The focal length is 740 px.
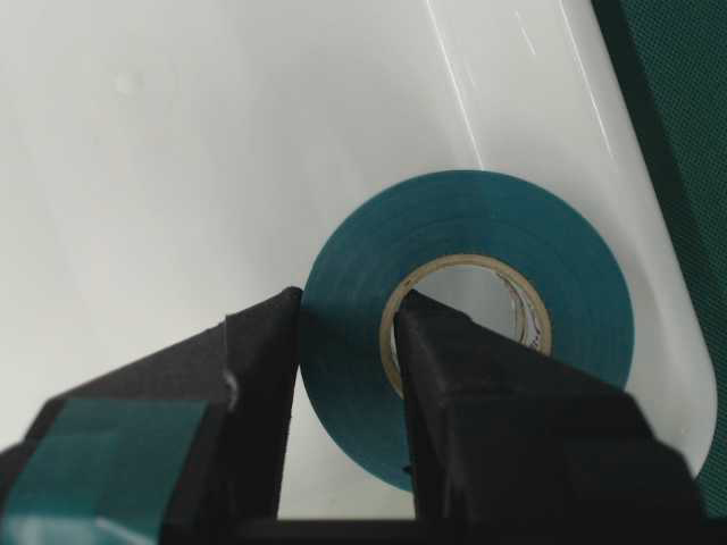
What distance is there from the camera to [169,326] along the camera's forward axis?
0.196 m

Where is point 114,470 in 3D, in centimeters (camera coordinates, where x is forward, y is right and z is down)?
(7.7, -2.6, 2.0)

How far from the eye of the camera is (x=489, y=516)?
0.255ft

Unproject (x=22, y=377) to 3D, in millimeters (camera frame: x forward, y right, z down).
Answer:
(186, -85, 24)

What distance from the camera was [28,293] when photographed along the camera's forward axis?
19.2 centimetres

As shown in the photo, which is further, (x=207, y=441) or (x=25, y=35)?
(x=25, y=35)

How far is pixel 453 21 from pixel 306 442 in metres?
0.122

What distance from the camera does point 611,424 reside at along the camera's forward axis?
8.2cm

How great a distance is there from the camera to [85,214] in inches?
7.69

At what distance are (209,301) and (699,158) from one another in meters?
0.151

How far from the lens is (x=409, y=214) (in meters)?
0.153

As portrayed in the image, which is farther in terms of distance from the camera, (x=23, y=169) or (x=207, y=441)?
(x=23, y=169)

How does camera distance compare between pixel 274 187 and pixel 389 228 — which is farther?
pixel 274 187

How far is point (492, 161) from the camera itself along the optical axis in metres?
0.202

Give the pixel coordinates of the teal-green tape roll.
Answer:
(477,267)

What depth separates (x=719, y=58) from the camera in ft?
0.745

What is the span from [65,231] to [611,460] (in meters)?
0.159

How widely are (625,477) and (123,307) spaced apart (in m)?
0.149
